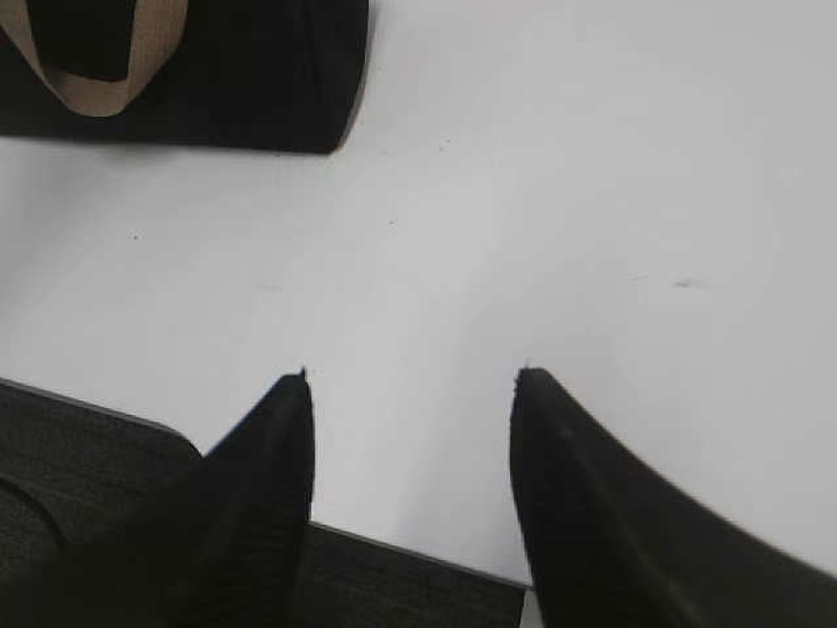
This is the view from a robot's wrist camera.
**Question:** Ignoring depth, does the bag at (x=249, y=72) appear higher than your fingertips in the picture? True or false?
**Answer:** True.

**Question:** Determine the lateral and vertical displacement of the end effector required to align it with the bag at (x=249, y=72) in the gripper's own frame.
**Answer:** Shift 88 mm to the left and 34 mm up.

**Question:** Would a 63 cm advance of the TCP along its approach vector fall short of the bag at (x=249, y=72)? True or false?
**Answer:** false

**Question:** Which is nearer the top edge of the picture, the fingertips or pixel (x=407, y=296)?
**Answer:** Pixel (x=407, y=296) is nearer the top of the picture than the fingertips.

